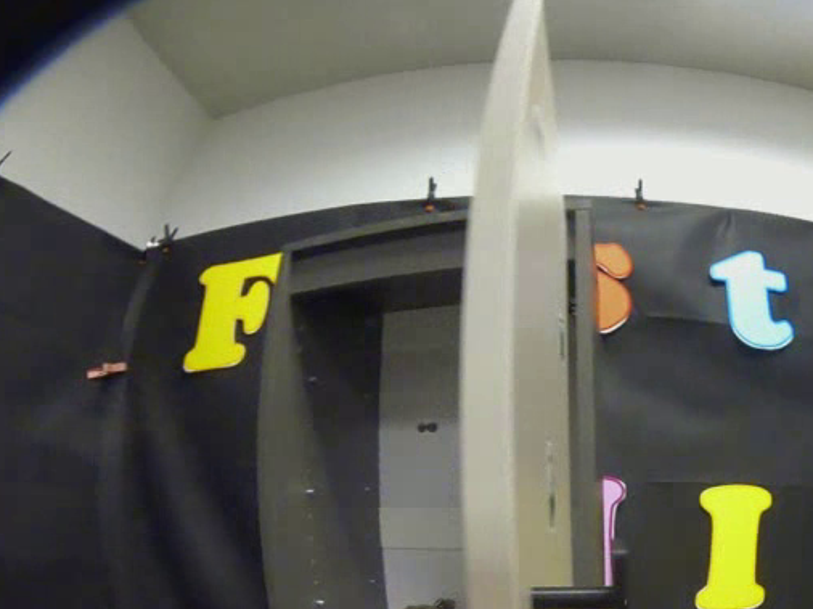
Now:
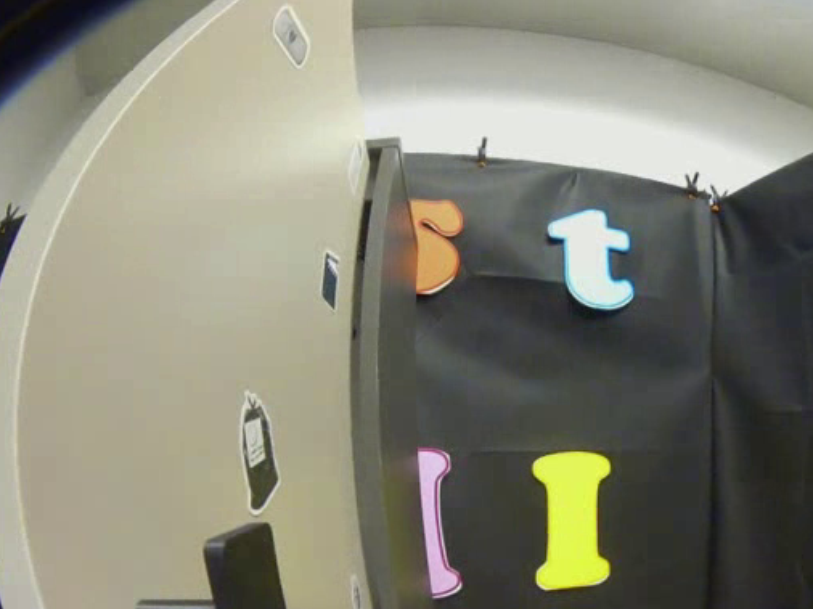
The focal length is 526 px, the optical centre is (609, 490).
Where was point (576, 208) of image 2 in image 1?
[734, 249]
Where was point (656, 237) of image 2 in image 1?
[810, 276]
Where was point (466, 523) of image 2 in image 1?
[637, 546]
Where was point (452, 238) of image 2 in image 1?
[622, 280]
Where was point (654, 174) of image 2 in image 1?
[802, 213]
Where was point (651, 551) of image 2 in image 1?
[805, 580]
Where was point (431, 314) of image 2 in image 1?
[609, 352]
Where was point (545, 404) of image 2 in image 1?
[713, 438]
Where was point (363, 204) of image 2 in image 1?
[568, 264]
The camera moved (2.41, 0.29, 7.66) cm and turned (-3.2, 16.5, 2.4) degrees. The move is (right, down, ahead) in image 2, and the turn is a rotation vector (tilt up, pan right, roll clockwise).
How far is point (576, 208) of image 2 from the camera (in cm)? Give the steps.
In image 1: (734, 249)
Lens distortion: too large to triangulate
Depth ≈ 98.4 cm
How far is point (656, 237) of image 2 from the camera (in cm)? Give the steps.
In image 1: (810, 276)
Lens distortion: too large to triangulate
Depth ≈ 105.5 cm
